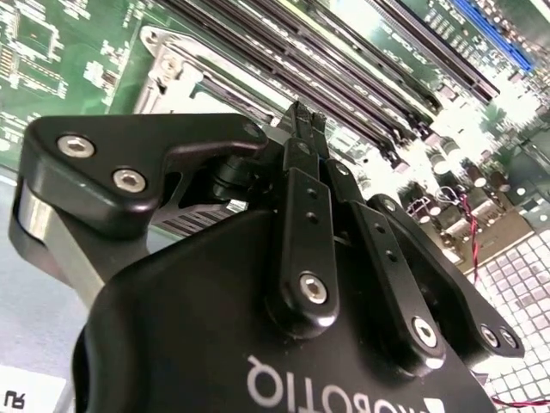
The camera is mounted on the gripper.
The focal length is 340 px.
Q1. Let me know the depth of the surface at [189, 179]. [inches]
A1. 4.1 in.

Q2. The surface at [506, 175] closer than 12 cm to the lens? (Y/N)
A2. N.

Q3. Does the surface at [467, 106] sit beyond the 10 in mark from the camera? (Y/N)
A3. N.

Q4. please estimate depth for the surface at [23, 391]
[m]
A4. 0.144 m.

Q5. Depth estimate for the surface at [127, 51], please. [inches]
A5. 6.2 in.

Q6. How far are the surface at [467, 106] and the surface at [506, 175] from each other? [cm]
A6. 5.8 cm.

